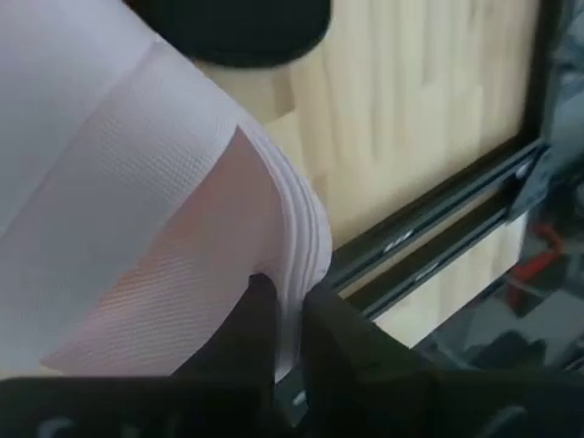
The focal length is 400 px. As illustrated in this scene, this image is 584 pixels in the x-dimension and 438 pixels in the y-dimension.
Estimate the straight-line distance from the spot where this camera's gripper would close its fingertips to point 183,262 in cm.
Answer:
4.0

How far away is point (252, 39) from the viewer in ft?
0.545

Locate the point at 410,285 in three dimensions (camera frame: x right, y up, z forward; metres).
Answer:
(0.102, -0.058, 0.358)

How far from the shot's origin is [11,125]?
106 mm

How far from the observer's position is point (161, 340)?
5.12 inches

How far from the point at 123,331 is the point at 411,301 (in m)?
0.297

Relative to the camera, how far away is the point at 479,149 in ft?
1.239

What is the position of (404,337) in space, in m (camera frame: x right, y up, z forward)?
(0.108, -0.116, 0.397)

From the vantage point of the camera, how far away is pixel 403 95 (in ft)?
0.951

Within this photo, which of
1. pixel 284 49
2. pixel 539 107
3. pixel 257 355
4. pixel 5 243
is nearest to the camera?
pixel 257 355

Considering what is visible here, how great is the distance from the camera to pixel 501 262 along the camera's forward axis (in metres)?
0.472

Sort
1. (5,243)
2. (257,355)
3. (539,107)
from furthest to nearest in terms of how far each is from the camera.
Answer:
(539,107)
(5,243)
(257,355)

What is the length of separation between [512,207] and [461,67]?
0.513 feet

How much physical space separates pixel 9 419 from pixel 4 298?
0.363 ft

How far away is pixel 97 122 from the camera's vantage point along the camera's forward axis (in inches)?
4.31

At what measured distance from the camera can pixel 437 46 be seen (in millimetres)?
292

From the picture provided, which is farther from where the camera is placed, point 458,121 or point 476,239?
point 476,239

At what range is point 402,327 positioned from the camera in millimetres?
383

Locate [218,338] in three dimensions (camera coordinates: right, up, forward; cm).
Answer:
(-1.3, -2.1, 6.9)

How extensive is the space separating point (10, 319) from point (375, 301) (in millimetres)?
270

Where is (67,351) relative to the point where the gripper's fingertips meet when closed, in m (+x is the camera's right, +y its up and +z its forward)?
(-0.076, -0.026, 0.019)

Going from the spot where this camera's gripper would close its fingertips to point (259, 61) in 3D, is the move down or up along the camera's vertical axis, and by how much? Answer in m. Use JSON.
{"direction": "up", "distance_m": 0.087}

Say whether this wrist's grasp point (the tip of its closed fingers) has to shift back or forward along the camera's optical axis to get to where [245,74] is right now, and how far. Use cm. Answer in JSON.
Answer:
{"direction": "forward", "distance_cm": 10.0}

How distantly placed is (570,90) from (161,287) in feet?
1.342

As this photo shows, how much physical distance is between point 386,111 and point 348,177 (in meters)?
0.053

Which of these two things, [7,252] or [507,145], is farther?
[507,145]

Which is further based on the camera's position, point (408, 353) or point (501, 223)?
point (501, 223)
